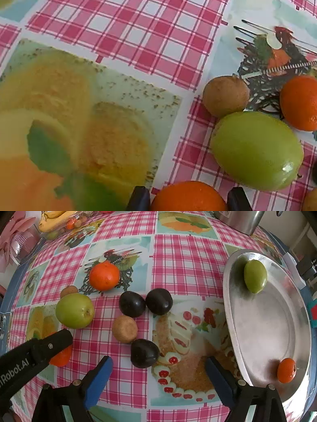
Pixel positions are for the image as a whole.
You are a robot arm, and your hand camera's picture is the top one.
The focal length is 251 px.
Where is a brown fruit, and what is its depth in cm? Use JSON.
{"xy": [225, 95], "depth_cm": 13.0}
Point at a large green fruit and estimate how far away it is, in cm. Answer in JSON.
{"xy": [256, 151], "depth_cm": 11.4}
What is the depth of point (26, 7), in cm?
13.5
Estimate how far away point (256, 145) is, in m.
0.114
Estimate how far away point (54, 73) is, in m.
0.131
